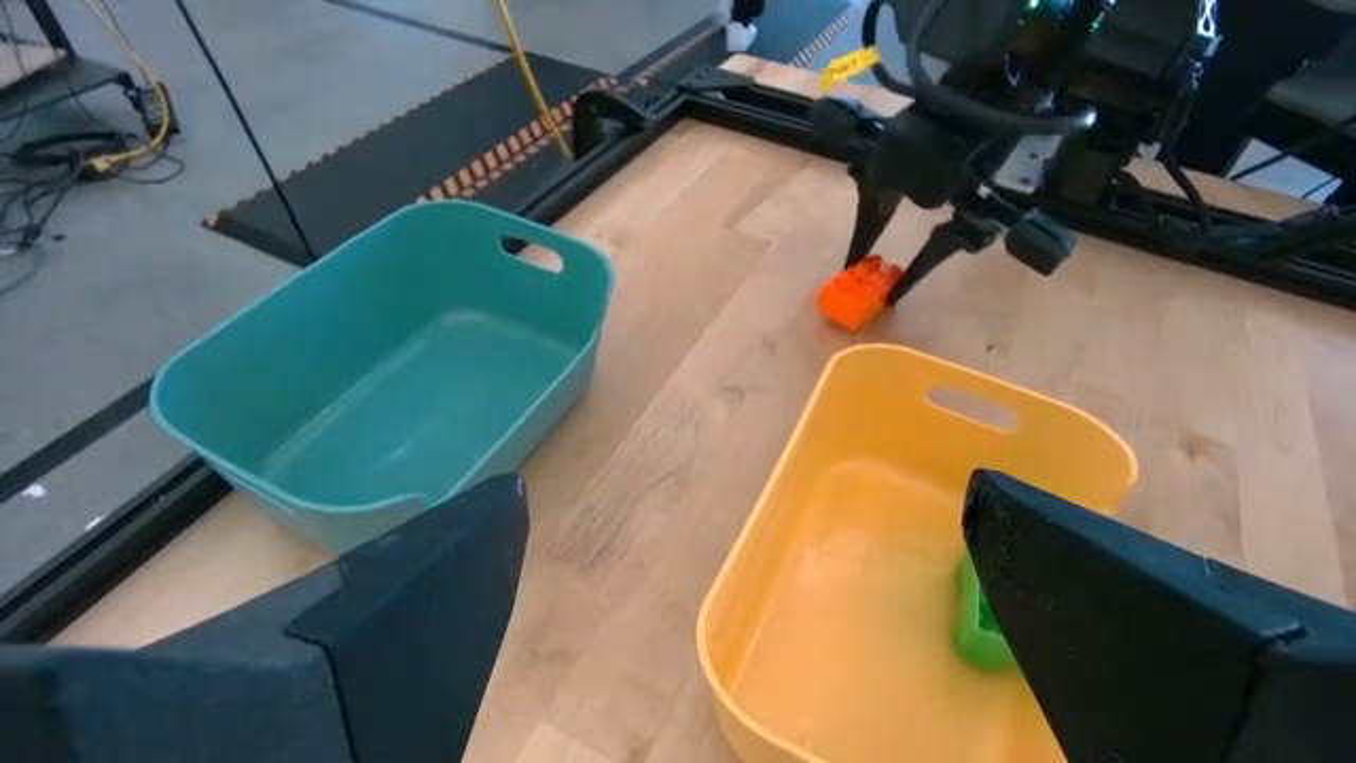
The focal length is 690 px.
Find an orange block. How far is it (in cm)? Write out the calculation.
Pixel: (852, 295)
Opposite edges: (827, 316), (895, 266)
Size in pixels = √((895 − 827)² + (316 − 266)²) = 84 px
Real size ≈ 6.0 cm
Depth = focal length × real size ÷ size in pixels = 690 × 6.0 ÷ 84 = 49.3 cm
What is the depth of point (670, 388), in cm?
42.4
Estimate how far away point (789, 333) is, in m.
0.47
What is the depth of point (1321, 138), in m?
0.63
